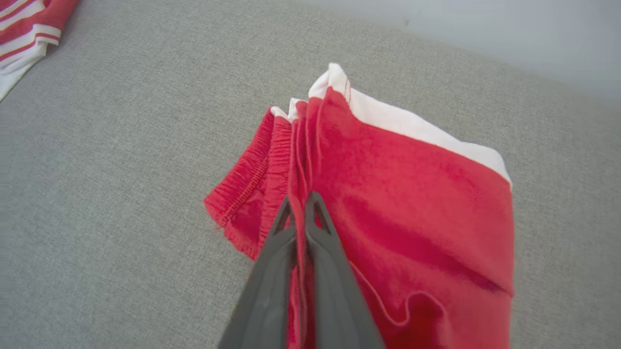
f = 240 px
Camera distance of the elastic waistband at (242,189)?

About 150 mm.

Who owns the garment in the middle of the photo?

Can't tell from the photo

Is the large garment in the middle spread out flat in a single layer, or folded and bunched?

Folded and bunched

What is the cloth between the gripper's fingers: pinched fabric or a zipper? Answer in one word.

Fabric

